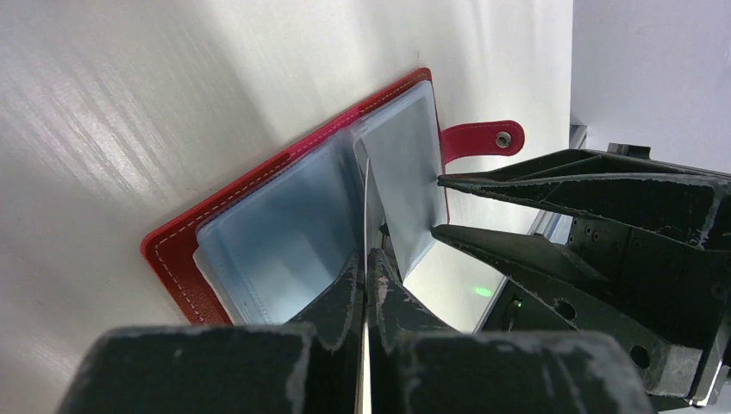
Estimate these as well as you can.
the spot at (204, 168) camera range = 11.7 cm
the spot at (434, 78) distance from the spot at (182, 308) = 16.6 cm
the spot at (665, 240) distance to camera = 14.3 cm
estimated depth of the spot at (407, 222) = 19.2 cm
the spot at (164, 43) observed depth = 10.1 cm
